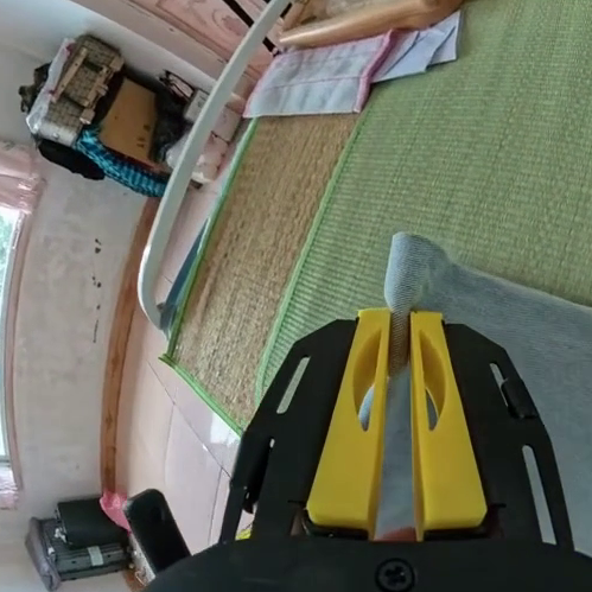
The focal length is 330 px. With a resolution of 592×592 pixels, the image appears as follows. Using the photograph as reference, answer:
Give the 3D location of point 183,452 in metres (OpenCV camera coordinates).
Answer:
(-0.842, 1.048, 2.183)

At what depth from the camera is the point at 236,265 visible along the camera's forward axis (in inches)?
27.28

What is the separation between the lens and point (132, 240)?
3.290 metres

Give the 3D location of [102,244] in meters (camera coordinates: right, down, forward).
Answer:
(-1.937, -0.508, 3.124)

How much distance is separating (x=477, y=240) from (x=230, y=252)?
1.674 feet

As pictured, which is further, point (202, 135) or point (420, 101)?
point (202, 135)

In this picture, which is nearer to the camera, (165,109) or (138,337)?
(165,109)

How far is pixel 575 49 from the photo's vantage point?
275mm

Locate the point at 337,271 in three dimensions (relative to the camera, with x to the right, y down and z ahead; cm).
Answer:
(6.0, -3.7, 49.6)

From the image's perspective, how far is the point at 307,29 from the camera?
0.614 m

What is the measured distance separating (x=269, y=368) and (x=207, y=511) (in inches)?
75.98

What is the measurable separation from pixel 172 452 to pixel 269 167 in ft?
7.627

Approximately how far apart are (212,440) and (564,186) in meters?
2.062

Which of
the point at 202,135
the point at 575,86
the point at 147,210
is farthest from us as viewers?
the point at 147,210

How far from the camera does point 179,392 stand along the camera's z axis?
2.323 meters

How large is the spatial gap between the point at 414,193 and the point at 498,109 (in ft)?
0.556

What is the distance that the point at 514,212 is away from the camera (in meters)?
0.321

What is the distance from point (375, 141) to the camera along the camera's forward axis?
499 millimetres

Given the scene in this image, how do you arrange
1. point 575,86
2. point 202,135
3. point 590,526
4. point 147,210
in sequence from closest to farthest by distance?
point 590,526 → point 575,86 → point 202,135 → point 147,210

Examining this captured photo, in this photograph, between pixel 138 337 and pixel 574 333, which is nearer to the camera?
pixel 574 333

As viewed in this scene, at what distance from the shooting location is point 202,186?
8.093 feet

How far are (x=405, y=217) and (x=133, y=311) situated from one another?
11.631ft

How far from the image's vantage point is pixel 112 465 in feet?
11.666
